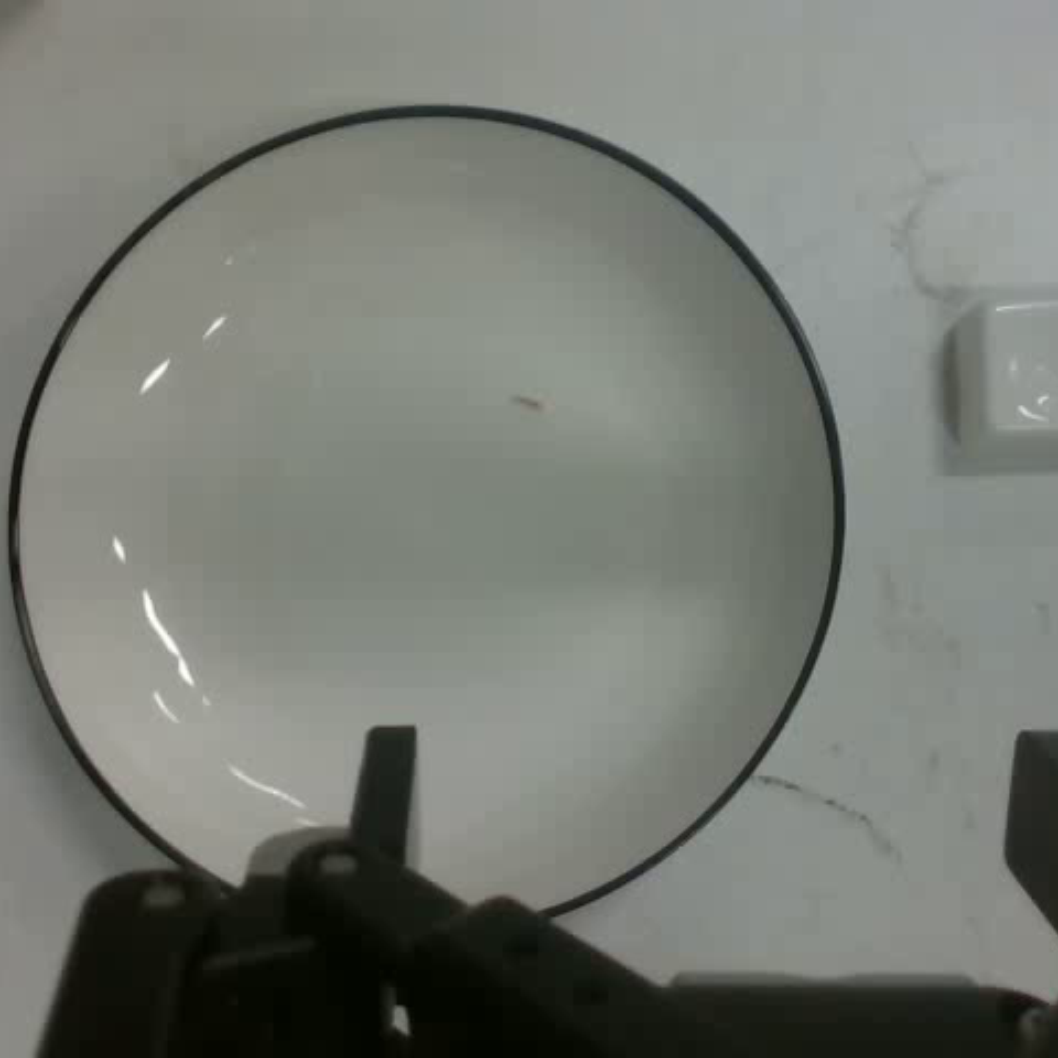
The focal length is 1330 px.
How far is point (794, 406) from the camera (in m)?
0.302
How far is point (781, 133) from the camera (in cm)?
32.6
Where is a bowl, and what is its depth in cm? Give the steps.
Location: (419, 483)
Edge pixels: (15, 454), (841, 548)
Span in the image = √((841 − 15)² + (548 − 454)²) = 831 px
Actual span ≈ 18.7 cm
Distance from the camera = focal length × actual span ÷ span in the image = 1330 × 18.7 ÷ 831 = 29.9 cm
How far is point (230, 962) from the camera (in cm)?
11.7
